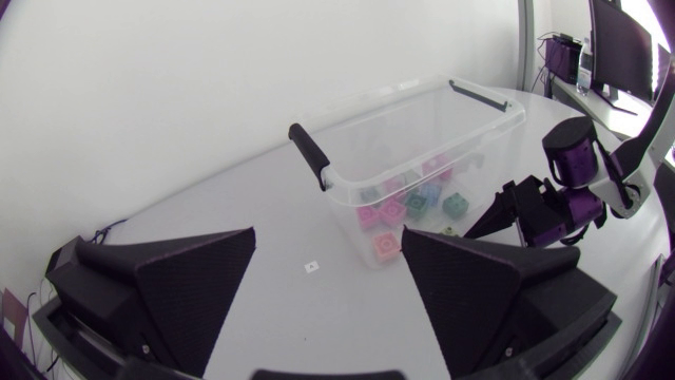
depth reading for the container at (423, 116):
37.9 cm.
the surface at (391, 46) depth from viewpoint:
62.4 cm.
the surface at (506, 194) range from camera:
25.1 cm.
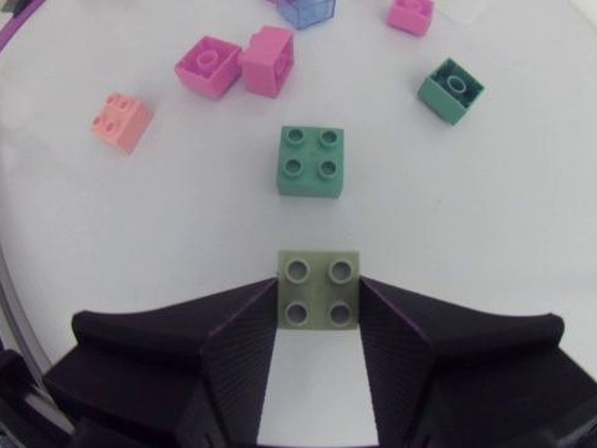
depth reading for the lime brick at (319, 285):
10.1 cm.
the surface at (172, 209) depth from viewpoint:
14.9 cm.
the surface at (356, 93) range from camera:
15.9 cm.
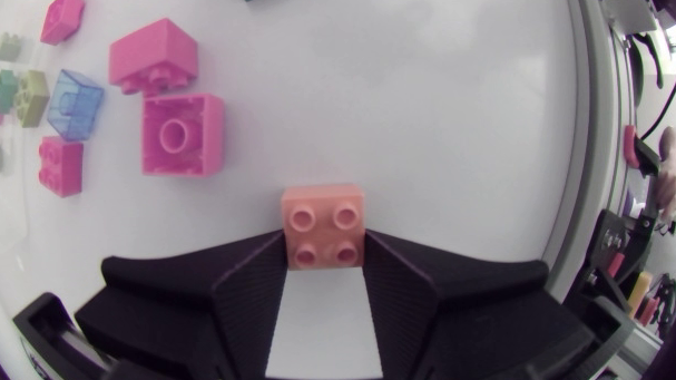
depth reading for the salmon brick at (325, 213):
9.0 cm.
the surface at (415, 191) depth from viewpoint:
11.9 cm.
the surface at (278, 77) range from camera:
10.0 cm.
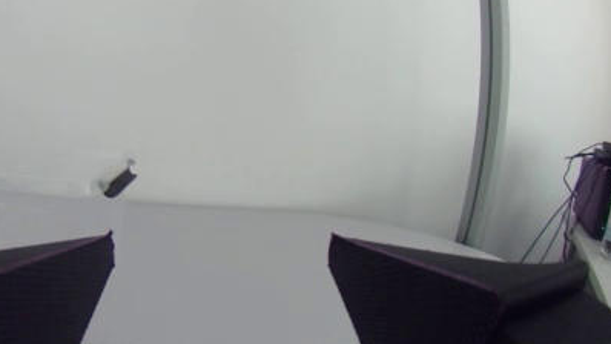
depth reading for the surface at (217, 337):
35.5 cm.
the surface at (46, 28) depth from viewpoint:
60.4 cm.
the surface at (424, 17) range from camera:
82.4 cm.
